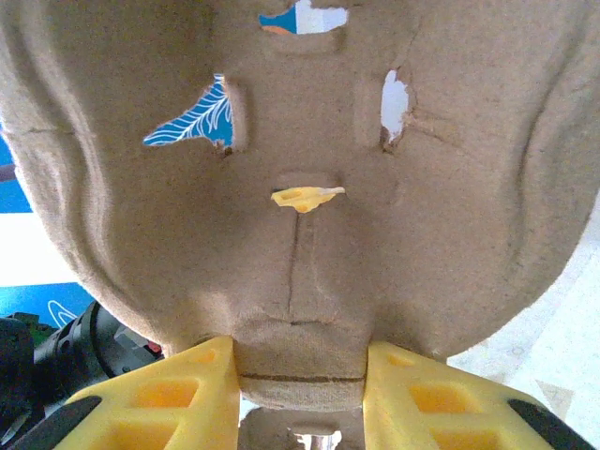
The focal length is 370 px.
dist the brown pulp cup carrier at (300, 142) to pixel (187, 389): 6.6 centimeters
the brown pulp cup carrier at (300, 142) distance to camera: 10.1 centimeters
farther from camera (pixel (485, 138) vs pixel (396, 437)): pixel (485, 138)
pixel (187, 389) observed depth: 7.2 centimeters
